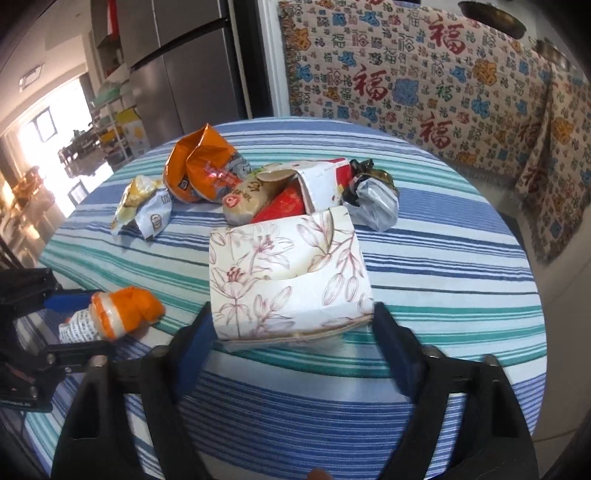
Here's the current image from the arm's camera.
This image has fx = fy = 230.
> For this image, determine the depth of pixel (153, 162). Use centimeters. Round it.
Approx. 33cm
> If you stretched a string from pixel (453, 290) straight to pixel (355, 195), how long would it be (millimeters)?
Approx. 110mm
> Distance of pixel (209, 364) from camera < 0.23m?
Yes
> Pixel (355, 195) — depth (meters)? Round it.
Approx. 0.18m
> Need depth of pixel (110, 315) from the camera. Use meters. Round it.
Approx. 0.10m
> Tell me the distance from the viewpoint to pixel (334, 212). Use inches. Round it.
Approx. 5in
